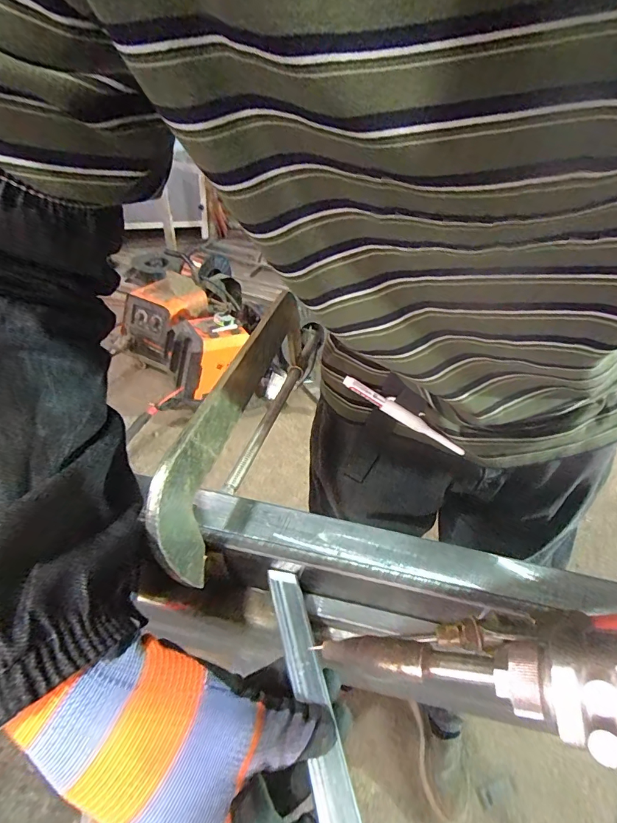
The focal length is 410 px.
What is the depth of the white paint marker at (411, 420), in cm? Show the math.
Edge pixels: (345, 376), (464, 455)
Actual span across the line of sight ≈ 15.4 cm
Span in pixels = √((464 - 345)² + (455 - 376)²) = 143 px
Depth = focal length × actual span / span in pixels = 410 × 15.4 / 143 = 44.2 cm
